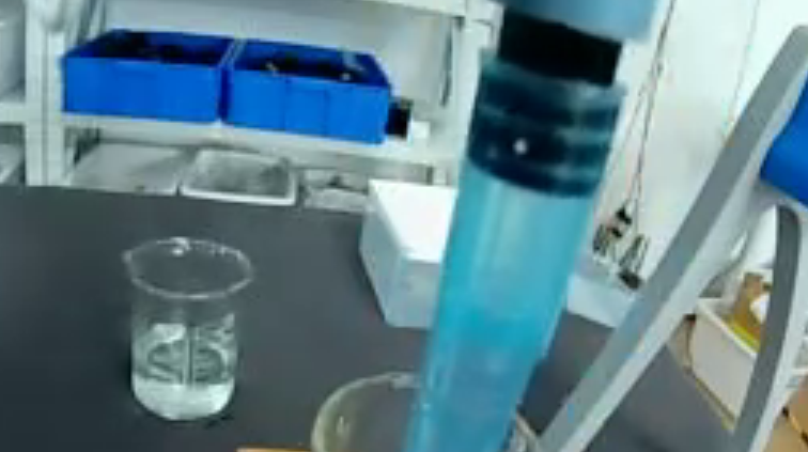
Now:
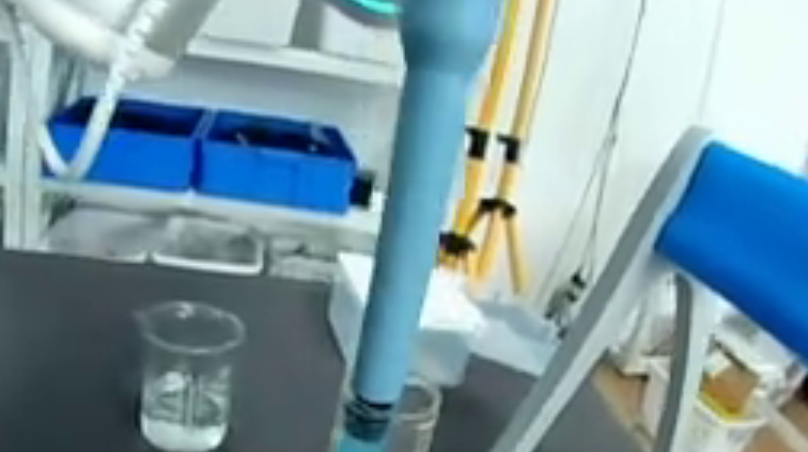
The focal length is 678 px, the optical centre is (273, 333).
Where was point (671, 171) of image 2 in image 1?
[780, 79]
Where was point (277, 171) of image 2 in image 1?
[308, 99]
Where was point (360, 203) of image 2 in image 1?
[397, 132]
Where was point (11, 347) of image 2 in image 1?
out of view
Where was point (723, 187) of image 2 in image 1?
out of view
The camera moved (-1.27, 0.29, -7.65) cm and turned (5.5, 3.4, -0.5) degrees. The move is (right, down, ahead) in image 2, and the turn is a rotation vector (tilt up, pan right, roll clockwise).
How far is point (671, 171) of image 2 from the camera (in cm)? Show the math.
Same point in image 1: (780, 79)
Lens distortion: too large to triangulate
Depth by eye ≈ 30.5 cm
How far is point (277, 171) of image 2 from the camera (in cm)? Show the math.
Same point in image 1: (308, 99)
Lens distortion: too large to triangulate
Depth by eye ≈ 173.8 cm
